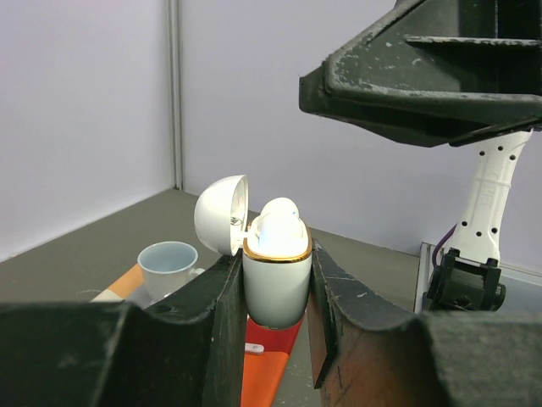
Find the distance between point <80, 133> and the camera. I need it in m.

The camera is 0.716 m from point <80, 133>.

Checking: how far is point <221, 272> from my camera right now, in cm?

Somewhere near 10.3 cm.

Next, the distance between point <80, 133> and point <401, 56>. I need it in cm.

Around 76.9 cm.

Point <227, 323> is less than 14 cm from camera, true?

yes

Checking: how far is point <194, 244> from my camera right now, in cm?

It's roughly 71.4 cm from the lens.

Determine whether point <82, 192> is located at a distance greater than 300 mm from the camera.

yes

